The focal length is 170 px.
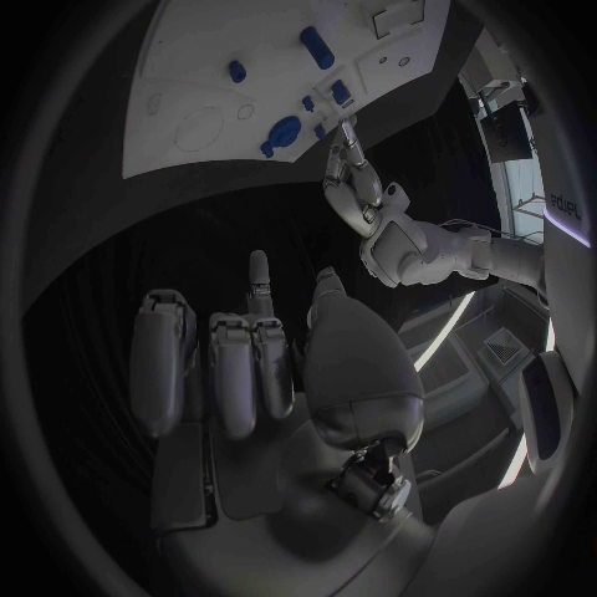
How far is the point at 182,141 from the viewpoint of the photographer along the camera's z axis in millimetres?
139

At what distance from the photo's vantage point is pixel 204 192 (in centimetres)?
28.7

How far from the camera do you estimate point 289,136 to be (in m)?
0.239

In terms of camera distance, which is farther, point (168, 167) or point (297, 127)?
point (297, 127)

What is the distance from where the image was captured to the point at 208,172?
23.8 centimetres

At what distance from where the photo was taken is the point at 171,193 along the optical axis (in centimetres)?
21.5

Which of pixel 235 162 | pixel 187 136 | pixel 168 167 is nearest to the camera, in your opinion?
pixel 187 136

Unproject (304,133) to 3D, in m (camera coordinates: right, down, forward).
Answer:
(0.020, -0.279, 0.286)

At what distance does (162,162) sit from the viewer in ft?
0.469

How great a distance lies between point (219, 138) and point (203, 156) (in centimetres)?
3.3

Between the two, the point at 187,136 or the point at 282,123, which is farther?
the point at 282,123

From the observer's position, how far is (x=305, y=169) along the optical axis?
0.505 m

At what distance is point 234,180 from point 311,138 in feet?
0.646

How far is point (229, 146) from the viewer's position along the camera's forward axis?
20.7cm

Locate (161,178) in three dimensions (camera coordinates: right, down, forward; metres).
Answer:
(-0.192, -0.139, 0.169)

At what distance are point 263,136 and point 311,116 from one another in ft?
0.322

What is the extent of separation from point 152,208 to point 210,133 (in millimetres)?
150

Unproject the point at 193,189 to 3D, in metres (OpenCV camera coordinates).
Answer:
(-0.189, -0.163, 0.252)

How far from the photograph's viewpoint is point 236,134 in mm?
192

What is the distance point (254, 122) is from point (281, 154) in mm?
155

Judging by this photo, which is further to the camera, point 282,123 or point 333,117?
point 333,117

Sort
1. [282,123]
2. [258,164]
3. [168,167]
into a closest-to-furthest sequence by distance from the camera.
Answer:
[168,167] < [282,123] < [258,164]

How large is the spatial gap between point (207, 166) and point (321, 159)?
16.00 inches
